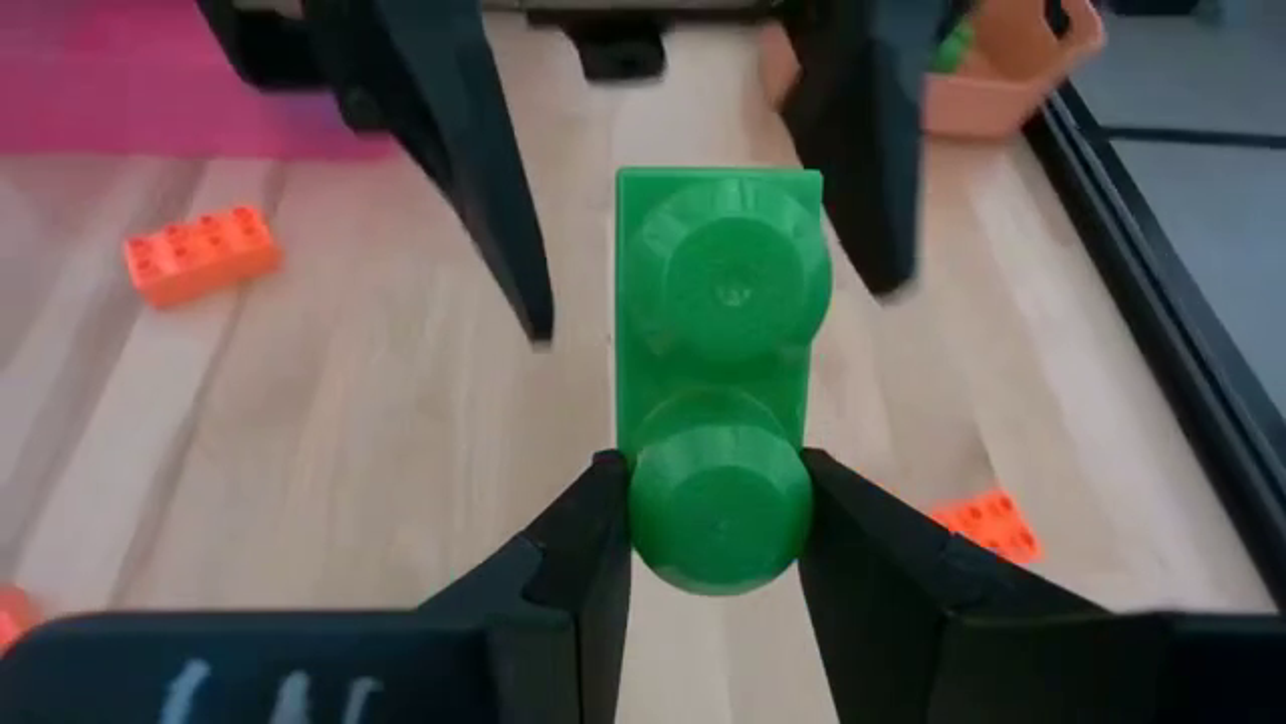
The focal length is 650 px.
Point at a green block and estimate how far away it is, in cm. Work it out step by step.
Position in the image: (720, 242)
Endpoints: (723, 169), (723, 594)
Size in pixels = 594 - 169 = 425 px
Real size: about 5.8 cm
Distance = focal length * real size / size in pixels = 650 * 5.8 / 425 = 8.9 cm
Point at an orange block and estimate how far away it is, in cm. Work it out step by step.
Position in the image: (189, 260)
Endpoints: (192, 225), (213, 290)
Size in pixels = sqrt((213 - 192)^2 + (290 - 225)^2) = 68 px
Real size: about 3.4 cm
Distance = focal length * real size / size in pixels = 650 * 3.4 / 68 = 32.5 cm
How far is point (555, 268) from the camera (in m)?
0.353
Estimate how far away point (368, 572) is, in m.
0.261
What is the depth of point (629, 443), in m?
0.103
